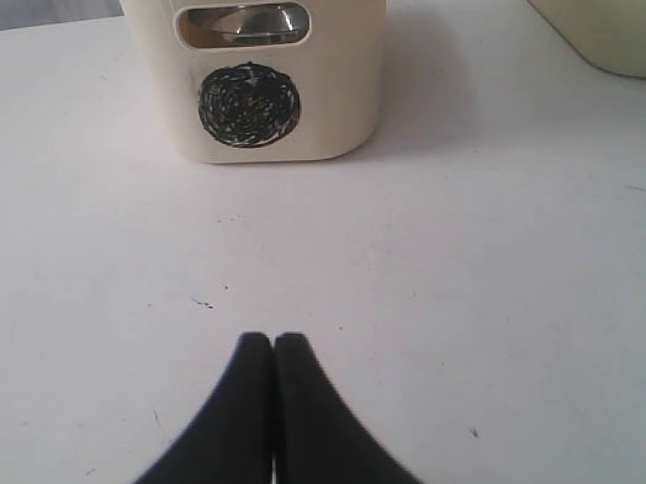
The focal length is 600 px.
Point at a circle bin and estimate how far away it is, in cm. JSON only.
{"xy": [261, 54], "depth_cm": 36.6}
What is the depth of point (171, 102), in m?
0.402
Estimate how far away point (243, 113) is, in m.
0.396
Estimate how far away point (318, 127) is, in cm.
40.1
